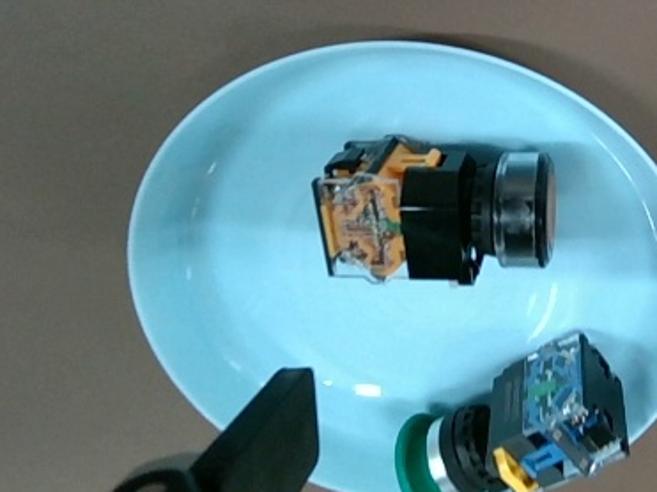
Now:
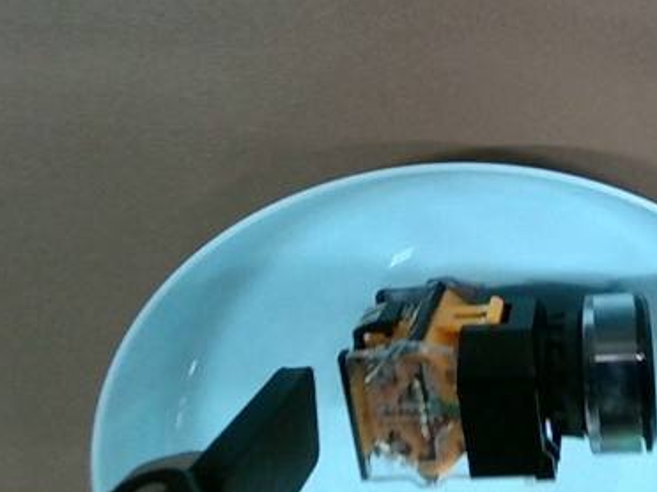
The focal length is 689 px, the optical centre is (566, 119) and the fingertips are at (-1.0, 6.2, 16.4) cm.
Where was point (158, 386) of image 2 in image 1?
[176, 205]
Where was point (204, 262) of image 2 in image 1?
[211, 107]
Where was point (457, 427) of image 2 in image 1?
[400, 240]
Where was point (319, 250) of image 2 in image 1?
[300, 106]
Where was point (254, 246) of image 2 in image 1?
[248, 99]
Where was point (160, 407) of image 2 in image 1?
[178, 221]
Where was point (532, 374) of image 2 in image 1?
[456, 205]
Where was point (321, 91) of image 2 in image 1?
out of view
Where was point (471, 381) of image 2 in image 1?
[411, 207]
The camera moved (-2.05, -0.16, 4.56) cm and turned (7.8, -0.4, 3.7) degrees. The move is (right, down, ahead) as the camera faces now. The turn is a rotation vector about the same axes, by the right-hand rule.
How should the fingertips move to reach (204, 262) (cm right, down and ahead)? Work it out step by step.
Match in image 1: (211, 107)
Lens distortion: small
Without the rotation = (211, 107) rotated by (-7.8, 0.4, -3.7) degrees = (217, 224)
Shift in y = 224 - 262 = -38 px
Pixels from centre = 224 - 119 = 105 px
Depth = (focal length * move down - pixels from centre * move ahead) / shift = (689 * (-0.16) - 105 * 4.56) / (-38) = (-110.24 - 478.8) / (-38) = -589.04 / (-38) = 15.5 cm
Right of the camera = (x - centre x) * depth / focal length = (204 - 566) * 15.5 / 689 = -8.1 cm
Down from the camera = (y - centre y) * depth / focal length = (262 - 119) * 15.5 / 689 = 3.2 cm
From the fingertips = (right, down, depth) - fingertips = (-8.1, 3.2, 15.5) - (-1.0, 6.2, 16.4) = (-7.1, -3.0, -0.9) cm
Between the fingers? no
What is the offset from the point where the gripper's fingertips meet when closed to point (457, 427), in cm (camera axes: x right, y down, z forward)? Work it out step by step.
Match in image 1: (400, 240)
Lens distortion: small
Without the rotation = (400, 240) rotated by (-7.8, 0.4, -3.7) degrees = (411, 350)
Shift in y = 350 - 427 = -77 px
Pixels from centre = 350 - 119 = 231 px
Depth = (focal length * move down - pixels from centre * move ahead) / shift = (689 * (-0.16) - 231 * 4.56) / (-77) = (-110.24 - 1053.36) / (-77) = -1163.6 / (-77) = 15.1 cm
Right of the camera = (x - centre x) * depth / focal length = (457 - 566) * 15.1 / 689 = -2.4 cm
Down from the camera = (y - centre y) * depth / focal length = (427 - 119) * 15.1 / 689 = 6.8 cm
From the fingertips = (right, down, depth) - fingertips = (-2.4, 6.8, 15.1) - (-1.0, 6.2, 16.4) = (-1.4, 0.6, -1.3) cm
Between the fingers? yes
